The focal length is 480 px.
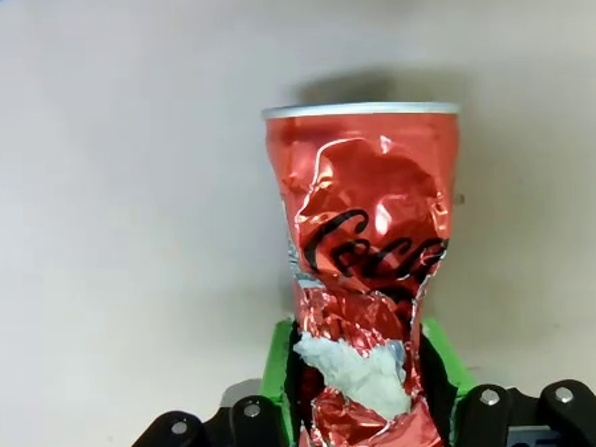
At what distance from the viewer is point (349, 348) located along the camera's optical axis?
11.5 centimetres

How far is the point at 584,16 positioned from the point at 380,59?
0.066 meters

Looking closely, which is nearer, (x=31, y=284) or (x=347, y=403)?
(x=347, y=403)

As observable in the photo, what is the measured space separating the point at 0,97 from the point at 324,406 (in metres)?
0.164

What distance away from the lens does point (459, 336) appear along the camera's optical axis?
161mm

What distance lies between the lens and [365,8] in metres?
0.133

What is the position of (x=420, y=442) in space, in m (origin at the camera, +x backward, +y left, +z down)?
(-0.118, -0.032, 0.059)

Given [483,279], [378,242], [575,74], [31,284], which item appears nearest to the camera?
[378,242]

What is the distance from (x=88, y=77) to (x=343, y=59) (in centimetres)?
8.8

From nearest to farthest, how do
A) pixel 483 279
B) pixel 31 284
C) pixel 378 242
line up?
pixel 378 242, pixel 483 279, pixel 31 284

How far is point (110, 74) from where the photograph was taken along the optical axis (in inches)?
6.01

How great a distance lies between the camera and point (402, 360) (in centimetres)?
11.5

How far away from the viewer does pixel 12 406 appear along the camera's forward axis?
0.722 feet

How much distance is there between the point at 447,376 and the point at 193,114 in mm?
109

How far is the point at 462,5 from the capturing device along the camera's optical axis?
0.417 ft

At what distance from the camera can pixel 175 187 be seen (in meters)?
0.161

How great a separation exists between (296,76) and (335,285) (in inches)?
2.66

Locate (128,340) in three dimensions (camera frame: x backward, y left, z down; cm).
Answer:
(-18.6, 7.0, 4.7)

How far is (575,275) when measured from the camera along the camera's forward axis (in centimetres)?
14.5

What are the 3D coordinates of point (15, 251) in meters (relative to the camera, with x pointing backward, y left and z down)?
(-0.184, 0.122, 0.011)

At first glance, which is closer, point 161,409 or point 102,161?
point 102,161

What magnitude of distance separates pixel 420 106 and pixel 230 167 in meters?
0.075
